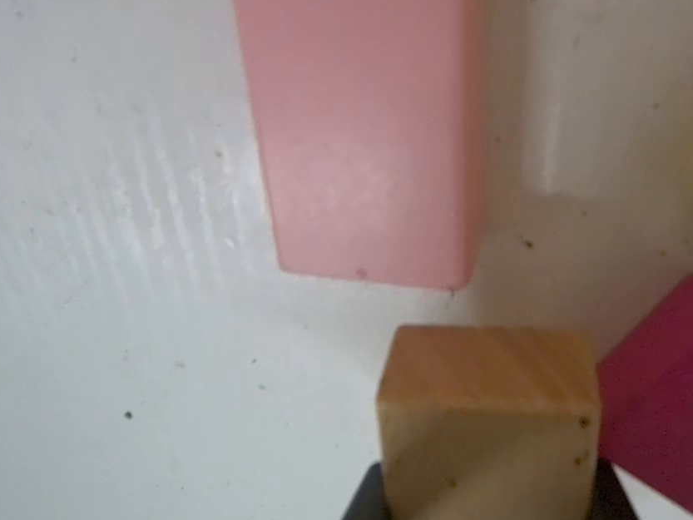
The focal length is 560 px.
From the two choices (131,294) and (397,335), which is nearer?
(397,335)

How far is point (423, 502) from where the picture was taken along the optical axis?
0.292 feet

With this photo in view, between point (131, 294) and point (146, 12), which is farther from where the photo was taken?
point (131, 294)

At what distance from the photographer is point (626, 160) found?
7.6 cm

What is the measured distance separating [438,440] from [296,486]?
0.061m

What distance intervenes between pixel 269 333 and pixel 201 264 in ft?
0.057

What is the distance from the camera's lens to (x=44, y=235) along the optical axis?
12.1 cm

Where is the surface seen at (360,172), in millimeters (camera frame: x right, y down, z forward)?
(3, -11, 77)

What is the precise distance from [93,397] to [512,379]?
3.89 inches

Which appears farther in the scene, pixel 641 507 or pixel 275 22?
pixel 641 507

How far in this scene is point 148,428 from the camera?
5.57 inches

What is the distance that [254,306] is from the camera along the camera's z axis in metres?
0.112

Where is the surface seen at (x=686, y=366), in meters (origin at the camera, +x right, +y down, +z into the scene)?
(0.049, 0.015, 0.075)

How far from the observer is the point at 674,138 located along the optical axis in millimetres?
72

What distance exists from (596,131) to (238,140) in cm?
5.7

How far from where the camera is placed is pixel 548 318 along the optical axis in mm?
94

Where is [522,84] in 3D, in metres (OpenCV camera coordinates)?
(0.025, -0.024, 0.076)

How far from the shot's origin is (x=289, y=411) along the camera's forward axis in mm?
124

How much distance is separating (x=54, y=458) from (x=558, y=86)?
0.143 metres

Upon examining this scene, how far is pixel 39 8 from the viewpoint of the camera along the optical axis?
0.095 meters

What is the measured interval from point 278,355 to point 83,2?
0.065 m

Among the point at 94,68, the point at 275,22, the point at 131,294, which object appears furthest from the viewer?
the point at 131,294

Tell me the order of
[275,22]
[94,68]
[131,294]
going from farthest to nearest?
[131,294] → [94,68] → [275,22]
